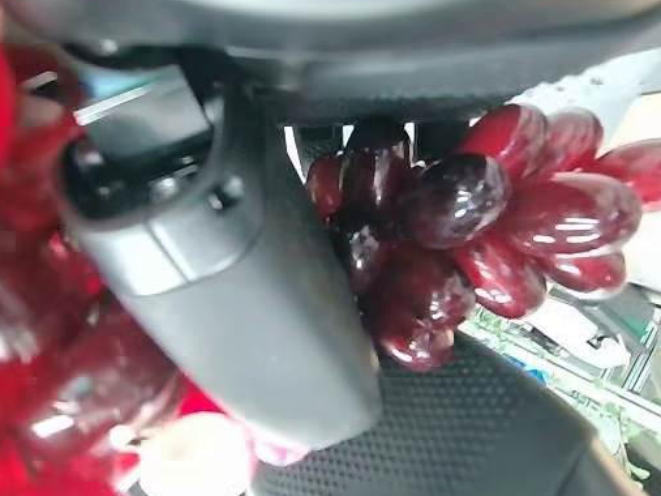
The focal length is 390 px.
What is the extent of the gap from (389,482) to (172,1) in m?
0.11

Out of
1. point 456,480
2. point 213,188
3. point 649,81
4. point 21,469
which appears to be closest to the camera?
point 213,188

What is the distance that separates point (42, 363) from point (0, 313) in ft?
0.04

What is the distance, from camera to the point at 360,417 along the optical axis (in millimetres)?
83

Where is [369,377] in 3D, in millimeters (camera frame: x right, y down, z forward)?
(8, 28, 84)

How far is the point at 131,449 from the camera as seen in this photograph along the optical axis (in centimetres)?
9.0

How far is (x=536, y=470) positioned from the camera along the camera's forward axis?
0.319 feet

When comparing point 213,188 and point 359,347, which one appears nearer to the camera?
point 213,188

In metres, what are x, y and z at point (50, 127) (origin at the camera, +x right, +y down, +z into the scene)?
(-0.048, -0.021, 0.067)

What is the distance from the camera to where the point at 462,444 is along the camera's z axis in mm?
104

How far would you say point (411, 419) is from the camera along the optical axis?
106 millimetres

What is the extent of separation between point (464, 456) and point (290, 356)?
64 mm

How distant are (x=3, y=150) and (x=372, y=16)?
63 mm

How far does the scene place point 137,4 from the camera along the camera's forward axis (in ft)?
0.15

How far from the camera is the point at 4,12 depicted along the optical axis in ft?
0.16

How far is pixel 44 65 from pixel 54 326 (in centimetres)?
5.1

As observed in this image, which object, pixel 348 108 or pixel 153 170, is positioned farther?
pixel 348 108

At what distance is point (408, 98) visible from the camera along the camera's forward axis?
0.07m

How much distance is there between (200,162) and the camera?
57mm

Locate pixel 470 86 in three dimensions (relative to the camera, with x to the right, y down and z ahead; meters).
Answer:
(0.023, -0.027, 0.065)

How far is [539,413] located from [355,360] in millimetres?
60

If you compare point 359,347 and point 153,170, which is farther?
point 359,347

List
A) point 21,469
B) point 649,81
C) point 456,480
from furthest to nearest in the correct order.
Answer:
point 649,81, point 456,480, point 21,469
